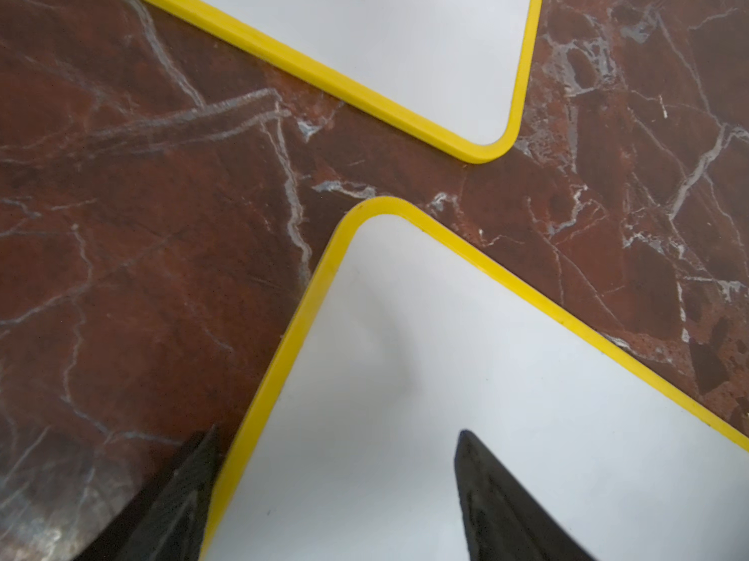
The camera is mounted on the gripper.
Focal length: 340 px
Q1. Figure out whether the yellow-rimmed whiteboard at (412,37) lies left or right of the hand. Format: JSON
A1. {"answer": "right"}

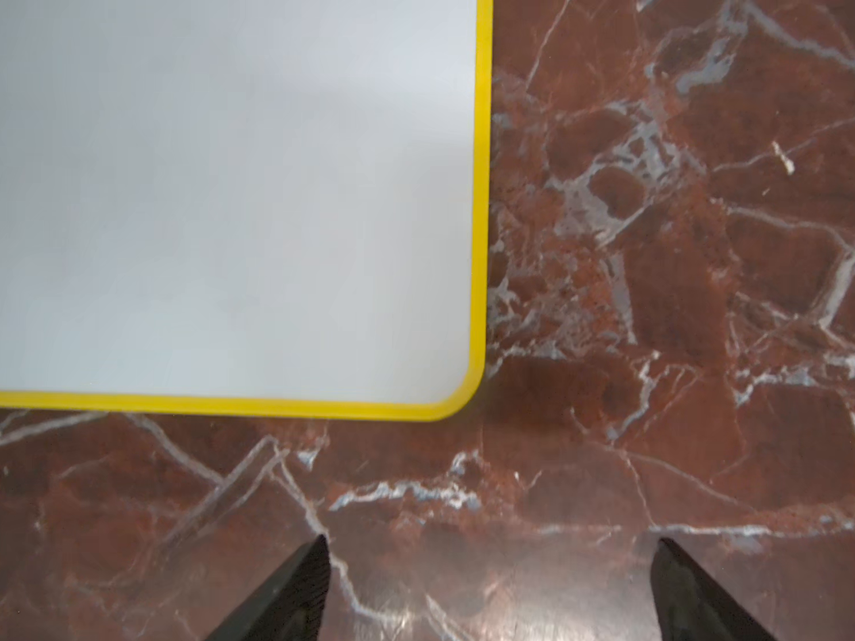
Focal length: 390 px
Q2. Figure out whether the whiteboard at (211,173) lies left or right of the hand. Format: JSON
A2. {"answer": "left"}

